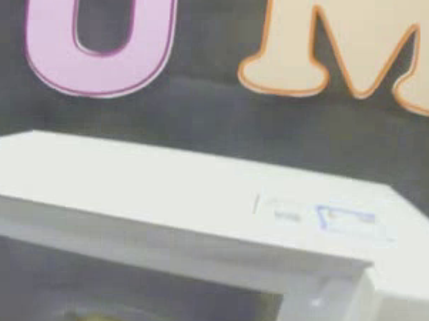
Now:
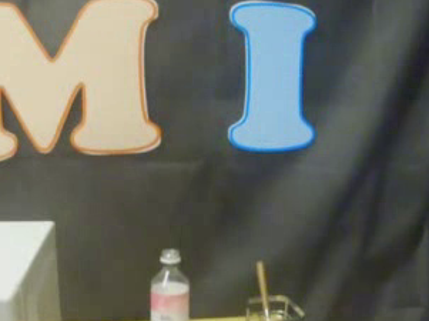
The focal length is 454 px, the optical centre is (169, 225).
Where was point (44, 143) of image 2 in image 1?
[362, 86]
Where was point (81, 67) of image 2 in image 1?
[417, 7]
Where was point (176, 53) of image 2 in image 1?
out of view
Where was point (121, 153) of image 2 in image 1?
out of view
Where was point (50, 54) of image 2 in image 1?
out of view
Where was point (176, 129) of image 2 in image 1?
out of view
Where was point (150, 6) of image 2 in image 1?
out of view
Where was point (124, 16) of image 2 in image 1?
out of view
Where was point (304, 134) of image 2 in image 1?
out of view
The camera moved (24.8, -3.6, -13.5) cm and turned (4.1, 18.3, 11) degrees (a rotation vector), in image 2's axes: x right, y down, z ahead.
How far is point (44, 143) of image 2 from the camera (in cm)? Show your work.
Match in image 1: (362, 86)
Lens distortion: too large to triangulate
Estimated depth ~ 75.2 cm
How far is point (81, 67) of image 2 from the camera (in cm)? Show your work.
Match in image 1: (417, 7)
Lens distortion: too large to triangulate
Estimated depth ~ 72.2 cm
